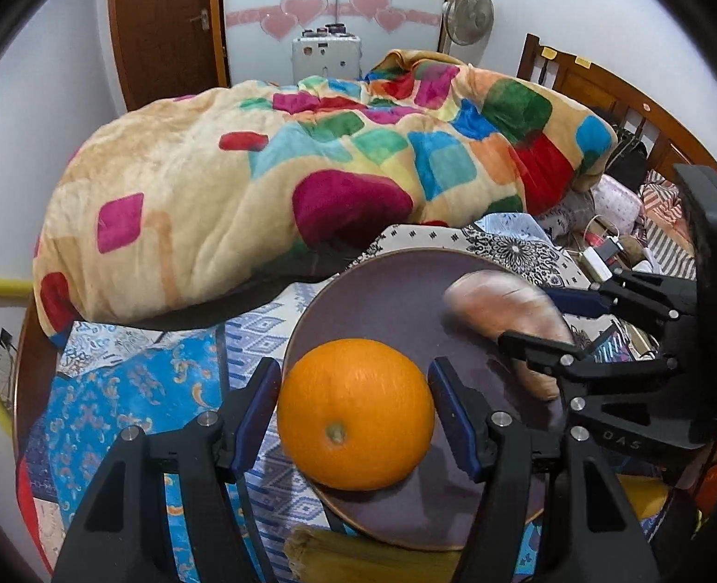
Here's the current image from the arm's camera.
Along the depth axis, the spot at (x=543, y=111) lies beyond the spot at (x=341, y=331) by 22 cm.
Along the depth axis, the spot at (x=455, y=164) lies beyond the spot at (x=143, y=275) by 13 cm.
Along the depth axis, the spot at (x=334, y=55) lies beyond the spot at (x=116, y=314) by 78 cm.
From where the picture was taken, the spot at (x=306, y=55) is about 107 cm away.
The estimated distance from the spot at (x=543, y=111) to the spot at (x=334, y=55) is 119 cm.
